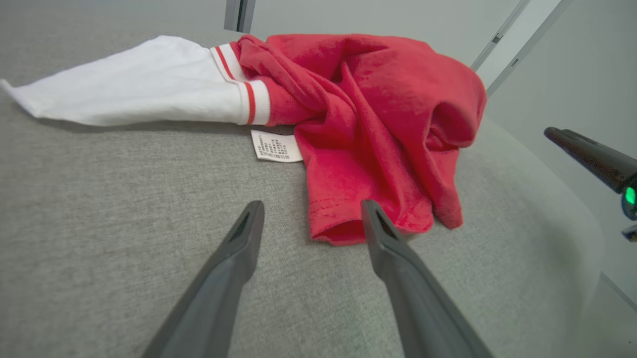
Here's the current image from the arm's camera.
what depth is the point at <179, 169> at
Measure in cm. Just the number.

12.7

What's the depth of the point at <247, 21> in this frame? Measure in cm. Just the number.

58.2

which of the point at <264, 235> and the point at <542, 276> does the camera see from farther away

point at <542, 276>

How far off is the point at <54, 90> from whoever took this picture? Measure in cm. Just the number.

12.3

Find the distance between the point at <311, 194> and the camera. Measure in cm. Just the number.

13.6

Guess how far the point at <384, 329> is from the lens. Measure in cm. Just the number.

12.2

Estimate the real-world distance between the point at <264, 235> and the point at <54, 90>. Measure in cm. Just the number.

13.7

